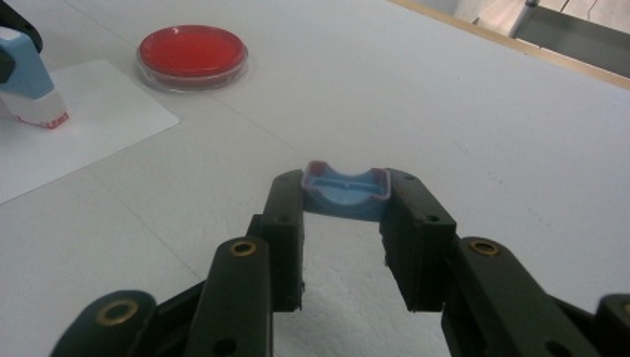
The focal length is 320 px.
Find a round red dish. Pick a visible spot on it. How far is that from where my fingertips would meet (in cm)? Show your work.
Where the fingertips would meet: pixel (339, 202), depth ≈ 11.2 cm
Round red dish: pixel (190, 55), depth ≈ 23.7 cm
Ahead = object depth - fingertip depth = 23.7 - 11.2 = 12.5 cm
Right of the fingertips ≈ -10.0 cm
Down from the fingertips ≈ -9.9 cm
Total distance = √(ahead² + right² + down²) = √(12.5² + (-10.0)² + (-9.9)²) = 18.8 cm
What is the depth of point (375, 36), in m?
0.332
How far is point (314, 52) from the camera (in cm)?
29.1
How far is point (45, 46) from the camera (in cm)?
24.7
